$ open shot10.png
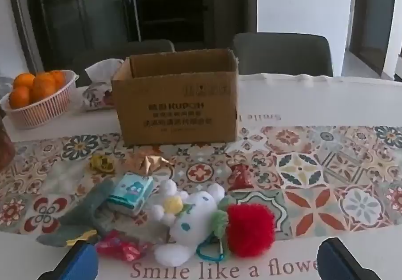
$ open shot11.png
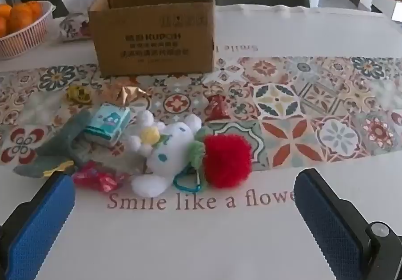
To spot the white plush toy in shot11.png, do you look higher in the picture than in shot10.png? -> yes
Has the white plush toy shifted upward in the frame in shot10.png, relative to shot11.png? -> no
